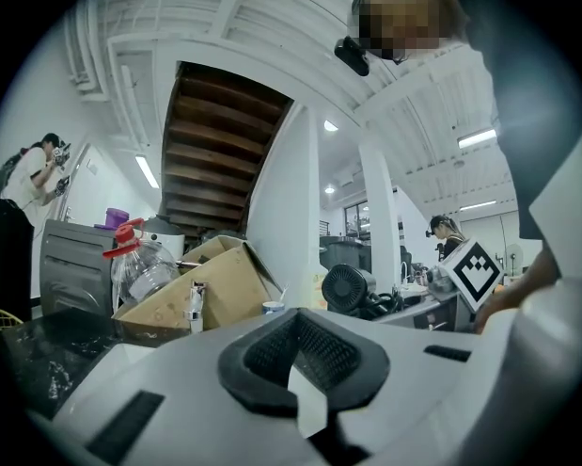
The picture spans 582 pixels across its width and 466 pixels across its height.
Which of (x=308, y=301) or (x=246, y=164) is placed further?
(x=246, y=164)

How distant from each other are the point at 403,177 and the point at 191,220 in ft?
13.125

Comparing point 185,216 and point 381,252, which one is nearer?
point 381,252

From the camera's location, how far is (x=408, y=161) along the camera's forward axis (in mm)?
1985

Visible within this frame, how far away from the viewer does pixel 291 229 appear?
1.152 meters

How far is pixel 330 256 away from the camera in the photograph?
3.766 feet

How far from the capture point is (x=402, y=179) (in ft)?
7.462

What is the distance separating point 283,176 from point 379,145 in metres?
1.362

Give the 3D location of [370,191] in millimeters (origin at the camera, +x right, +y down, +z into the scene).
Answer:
(918, -481, 1466)

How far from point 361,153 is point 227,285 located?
205.8cm

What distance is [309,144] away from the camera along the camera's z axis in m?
1.118

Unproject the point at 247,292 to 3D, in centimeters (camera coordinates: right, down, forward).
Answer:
(-14.8, 20.1, 45.2)

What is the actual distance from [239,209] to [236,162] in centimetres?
82.2

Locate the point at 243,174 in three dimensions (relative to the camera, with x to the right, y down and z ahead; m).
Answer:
(-0.672, -0.831, 1.893)

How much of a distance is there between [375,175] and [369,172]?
9.4 cm

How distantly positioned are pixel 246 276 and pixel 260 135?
173.2 cm

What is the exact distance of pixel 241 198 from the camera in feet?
7.076

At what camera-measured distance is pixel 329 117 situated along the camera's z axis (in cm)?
131.1

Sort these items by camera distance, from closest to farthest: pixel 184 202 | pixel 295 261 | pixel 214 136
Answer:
pixel 295 261
pixel 214 136
pixel 184 202

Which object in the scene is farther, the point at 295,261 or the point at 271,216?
the point at 271,216

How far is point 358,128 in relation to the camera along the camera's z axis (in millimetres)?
1393

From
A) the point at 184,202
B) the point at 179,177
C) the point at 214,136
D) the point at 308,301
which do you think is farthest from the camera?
the point at 184,202

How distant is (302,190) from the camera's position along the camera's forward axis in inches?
43.28
